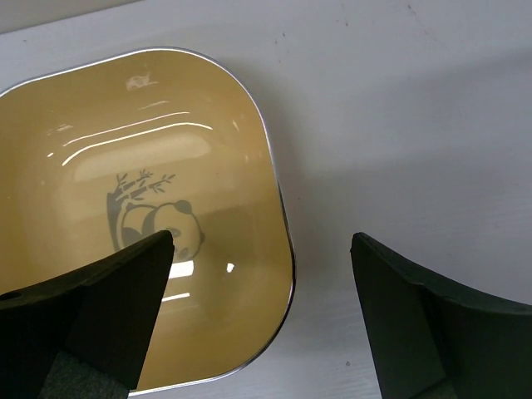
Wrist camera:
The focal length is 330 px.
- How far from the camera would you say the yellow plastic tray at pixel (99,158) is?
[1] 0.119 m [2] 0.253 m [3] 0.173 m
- 3
